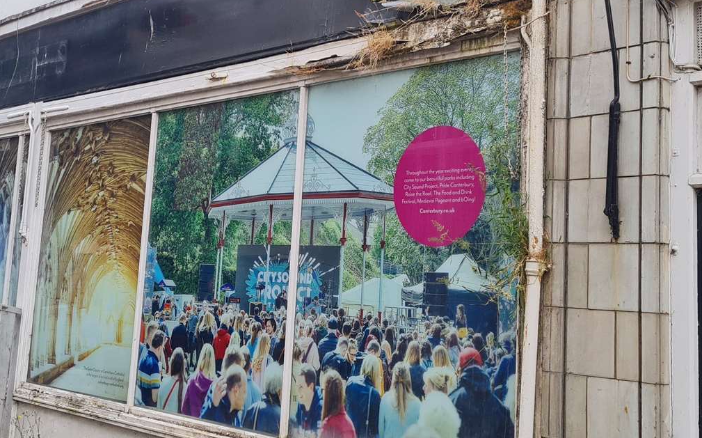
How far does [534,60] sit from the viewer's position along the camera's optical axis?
16.7 ft

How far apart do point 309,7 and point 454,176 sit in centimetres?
182

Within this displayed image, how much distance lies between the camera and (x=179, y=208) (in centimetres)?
753

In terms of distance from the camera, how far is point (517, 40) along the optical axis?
17.2 ft

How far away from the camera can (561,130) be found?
198 inches

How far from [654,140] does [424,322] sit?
5.75ft

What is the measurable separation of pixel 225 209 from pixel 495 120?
2582mm

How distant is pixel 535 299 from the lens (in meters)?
4.93

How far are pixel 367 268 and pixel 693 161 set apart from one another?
217cm

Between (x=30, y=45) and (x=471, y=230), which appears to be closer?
(x=471, y=230)

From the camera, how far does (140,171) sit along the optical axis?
8.00 metres

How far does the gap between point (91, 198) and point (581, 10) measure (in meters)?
5.21

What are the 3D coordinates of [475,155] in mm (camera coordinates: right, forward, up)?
(737, 5422, 377)

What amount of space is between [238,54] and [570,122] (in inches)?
116

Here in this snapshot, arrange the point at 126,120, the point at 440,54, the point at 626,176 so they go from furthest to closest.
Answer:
the point at 126,120 → the point at 440,54 → the point at 626,176

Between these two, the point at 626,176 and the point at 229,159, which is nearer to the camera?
the point at 626,176

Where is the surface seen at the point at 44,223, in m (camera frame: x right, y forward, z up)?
(-3.04, 9.02, -0.04)

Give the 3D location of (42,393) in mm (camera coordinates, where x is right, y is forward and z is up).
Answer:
(-2835, 8468, -1597)

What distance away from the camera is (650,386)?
4548 mm

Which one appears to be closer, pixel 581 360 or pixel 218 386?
pixel 581 360

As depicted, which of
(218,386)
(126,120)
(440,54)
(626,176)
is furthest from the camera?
(126,120)

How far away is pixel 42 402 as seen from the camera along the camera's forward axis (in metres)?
8.36

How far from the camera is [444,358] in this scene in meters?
5.42
